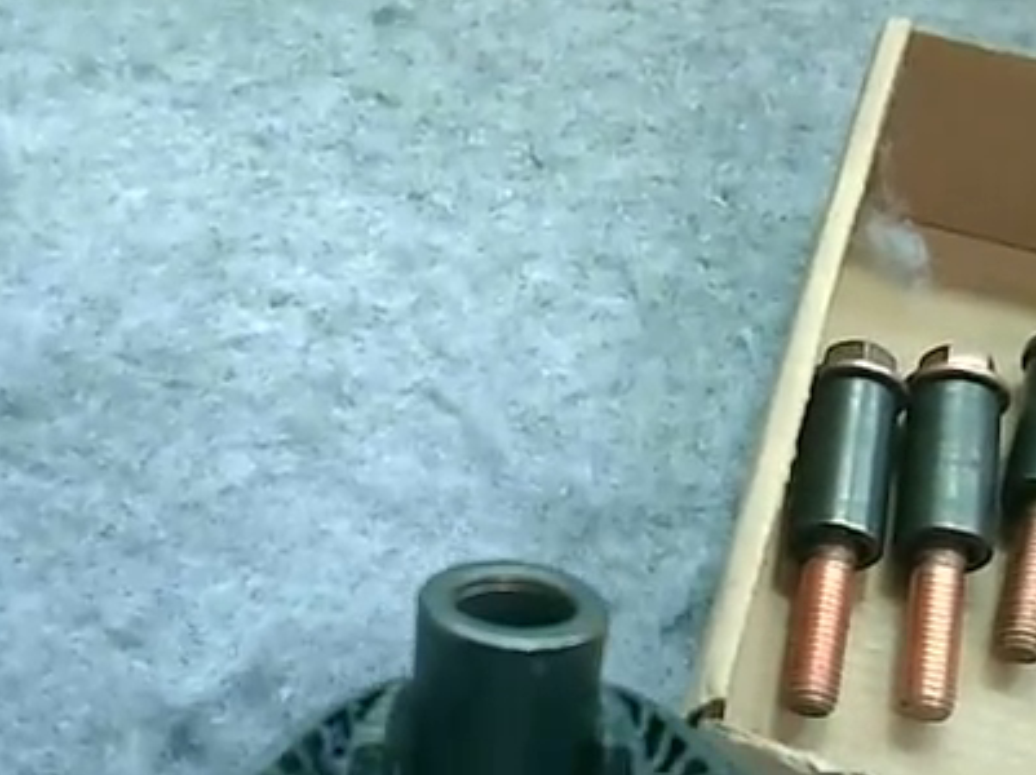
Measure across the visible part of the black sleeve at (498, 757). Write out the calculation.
Real span ≈ 2.2 cm
Edges: (390, 754), (602, 761)
Span in pixels = √((602 − 390)² + (761 − 754)²) = 212 px
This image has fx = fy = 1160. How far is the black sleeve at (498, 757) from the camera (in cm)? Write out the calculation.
Distance = focal length × real span / span in pixels = 1160 × 2.2 / 212 = 12.0 cm
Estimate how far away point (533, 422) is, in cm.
23.7
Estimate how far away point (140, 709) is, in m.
0.203
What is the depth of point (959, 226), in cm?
26.3
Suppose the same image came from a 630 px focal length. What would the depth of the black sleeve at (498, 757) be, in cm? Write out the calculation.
Distance = focal length × real span / span in pixels = 630 × 2.2 / 212 = 6.5 cm
